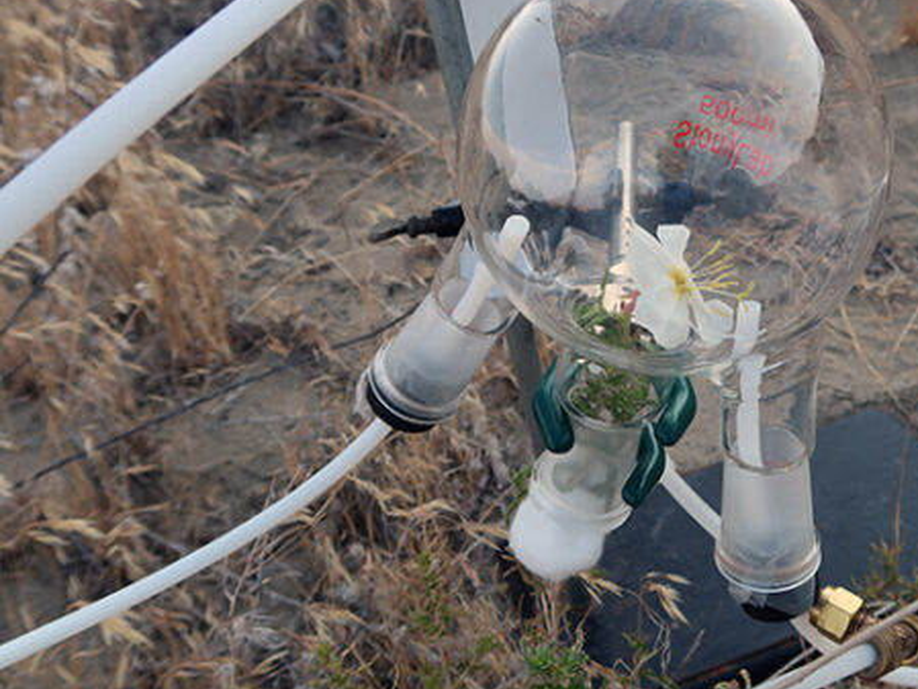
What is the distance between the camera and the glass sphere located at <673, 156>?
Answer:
35.5 centimeters
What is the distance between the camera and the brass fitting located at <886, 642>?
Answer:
41.4 centimeters
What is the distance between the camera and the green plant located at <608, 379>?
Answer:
40.0 centimeters
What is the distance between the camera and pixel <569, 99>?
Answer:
36.5 centimeters
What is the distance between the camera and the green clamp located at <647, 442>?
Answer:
39.7 centimeters
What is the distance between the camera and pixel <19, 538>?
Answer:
59.2 centimeters
